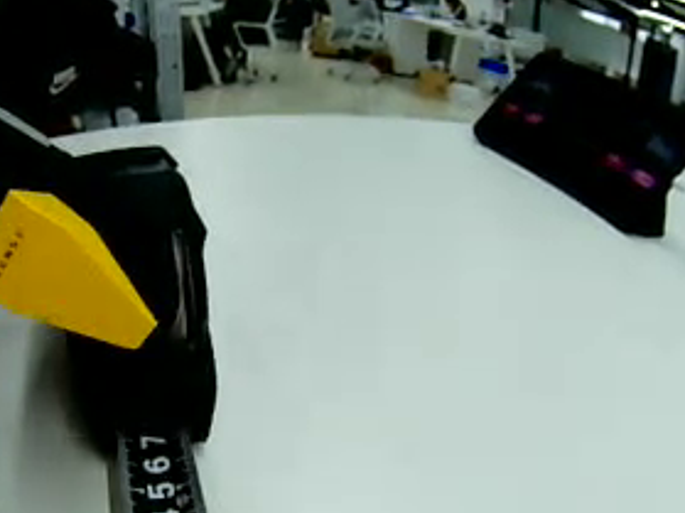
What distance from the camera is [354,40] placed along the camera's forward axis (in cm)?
469.9

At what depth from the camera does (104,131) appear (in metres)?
0.48

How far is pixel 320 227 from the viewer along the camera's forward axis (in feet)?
1.04

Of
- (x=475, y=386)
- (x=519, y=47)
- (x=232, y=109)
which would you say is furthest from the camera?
(x=519, y=47)

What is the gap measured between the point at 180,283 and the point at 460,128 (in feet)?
1.70

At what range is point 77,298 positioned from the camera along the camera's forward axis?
11.4 cm

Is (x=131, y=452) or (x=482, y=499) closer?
(x=131, y=452)

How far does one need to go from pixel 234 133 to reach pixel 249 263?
24.0cm

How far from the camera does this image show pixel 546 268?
0.32 m

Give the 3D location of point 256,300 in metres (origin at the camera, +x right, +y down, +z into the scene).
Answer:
(-0.040, 0.021, 0.242)

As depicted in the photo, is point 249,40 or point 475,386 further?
point 249,40

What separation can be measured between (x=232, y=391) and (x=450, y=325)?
0.373 ft

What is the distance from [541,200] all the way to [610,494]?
0.979ft

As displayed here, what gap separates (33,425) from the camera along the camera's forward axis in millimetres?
156

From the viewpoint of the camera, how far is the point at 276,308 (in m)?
0.24

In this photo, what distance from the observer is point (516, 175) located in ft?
1.57

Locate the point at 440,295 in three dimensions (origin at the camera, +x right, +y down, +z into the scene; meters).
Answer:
(0.052, 0.019, 0.269)

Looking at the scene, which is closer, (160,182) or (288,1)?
(160,182)

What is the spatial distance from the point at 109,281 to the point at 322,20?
5.16 meters

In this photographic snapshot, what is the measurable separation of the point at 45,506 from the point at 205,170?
293mm

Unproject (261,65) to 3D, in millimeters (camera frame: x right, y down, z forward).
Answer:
(-607, -1683, 4306)

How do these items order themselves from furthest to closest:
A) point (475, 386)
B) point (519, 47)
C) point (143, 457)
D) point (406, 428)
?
point (519, 47) → point (475, 386) → point (406, 428) → point (143, 457)

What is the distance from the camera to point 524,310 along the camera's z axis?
27.3 cm
